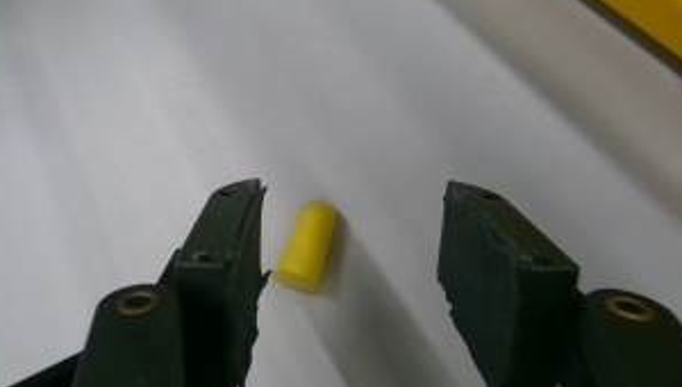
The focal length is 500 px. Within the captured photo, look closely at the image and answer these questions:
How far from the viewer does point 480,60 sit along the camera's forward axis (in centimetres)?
16.8

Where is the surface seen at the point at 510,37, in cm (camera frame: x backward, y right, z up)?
(-17.1, 5.7, 5.3)

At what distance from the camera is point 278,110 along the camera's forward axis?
16.5cm

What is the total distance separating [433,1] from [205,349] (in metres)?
0.154

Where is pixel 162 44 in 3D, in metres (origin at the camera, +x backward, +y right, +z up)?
(-0.183, -0.068, 0.057)

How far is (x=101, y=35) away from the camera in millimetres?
188

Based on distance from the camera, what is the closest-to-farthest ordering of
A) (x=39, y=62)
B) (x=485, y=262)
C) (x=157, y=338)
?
1. (x=157, y=338)
2. (x=485, y=262)
3. (x=39, y=62)

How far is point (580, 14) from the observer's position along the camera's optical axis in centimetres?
17.3

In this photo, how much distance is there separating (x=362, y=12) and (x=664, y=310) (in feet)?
0.474

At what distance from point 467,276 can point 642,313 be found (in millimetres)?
27

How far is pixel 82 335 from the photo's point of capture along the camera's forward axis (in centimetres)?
13.4

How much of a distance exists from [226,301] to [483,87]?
122 mm

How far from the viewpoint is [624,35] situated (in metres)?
0.168

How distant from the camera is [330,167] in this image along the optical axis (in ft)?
0.503

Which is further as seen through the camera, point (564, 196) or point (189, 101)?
point (189, 101)

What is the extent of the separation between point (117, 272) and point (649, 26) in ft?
0.576

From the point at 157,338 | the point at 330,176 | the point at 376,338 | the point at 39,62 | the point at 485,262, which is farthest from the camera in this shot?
the point at 39,62

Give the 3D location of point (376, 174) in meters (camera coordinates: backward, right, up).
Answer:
(-0.151, 0.010, 0.006)

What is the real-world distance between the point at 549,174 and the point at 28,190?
0.165 meters

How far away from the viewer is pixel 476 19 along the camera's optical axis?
176mm

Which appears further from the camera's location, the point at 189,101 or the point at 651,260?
the point at 189,101

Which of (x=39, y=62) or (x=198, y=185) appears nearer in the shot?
(x=198, y=185)

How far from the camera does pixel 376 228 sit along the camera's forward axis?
14.3 cm
